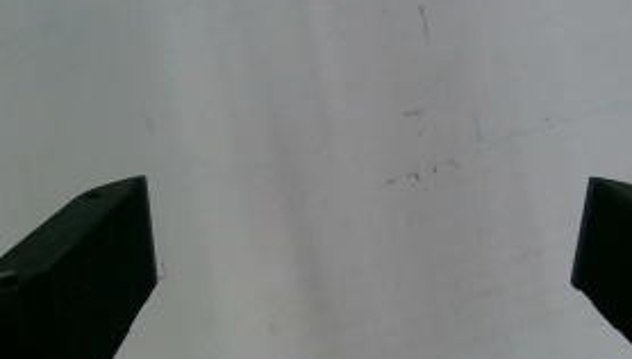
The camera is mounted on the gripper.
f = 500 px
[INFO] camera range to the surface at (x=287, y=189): 21.2 centimeters
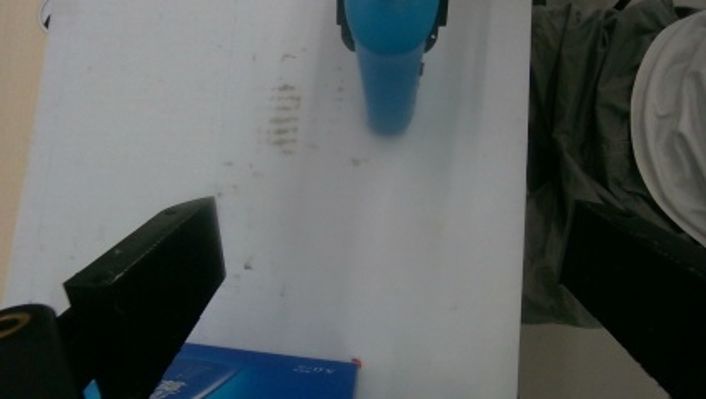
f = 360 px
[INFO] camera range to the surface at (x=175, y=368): 27.7 centimeters
